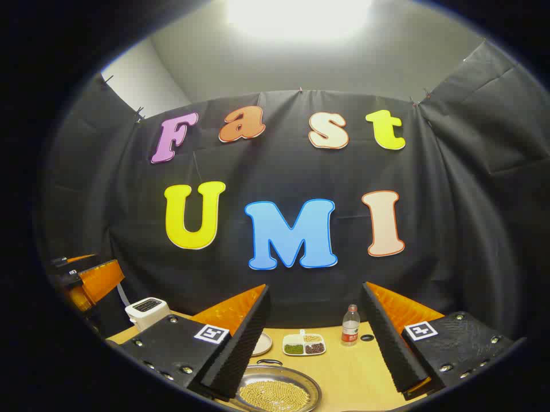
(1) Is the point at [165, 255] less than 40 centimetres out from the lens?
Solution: no
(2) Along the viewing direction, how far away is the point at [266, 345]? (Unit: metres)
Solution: about 0.517 metres
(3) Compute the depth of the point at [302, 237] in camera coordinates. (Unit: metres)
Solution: about 0.682 metres
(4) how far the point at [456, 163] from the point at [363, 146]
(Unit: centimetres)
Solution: about 47.4 centimetres
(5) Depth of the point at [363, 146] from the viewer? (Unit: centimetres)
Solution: about 72.0 centimetres
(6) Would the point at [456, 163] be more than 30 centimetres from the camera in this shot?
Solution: yes
